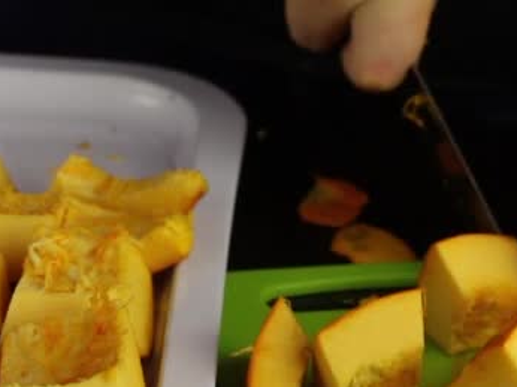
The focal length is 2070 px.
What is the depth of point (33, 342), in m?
0.702
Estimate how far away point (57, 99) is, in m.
0.888
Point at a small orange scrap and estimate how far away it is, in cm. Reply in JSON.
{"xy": [369, 245], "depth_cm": 81.6}
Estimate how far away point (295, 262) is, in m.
0.810
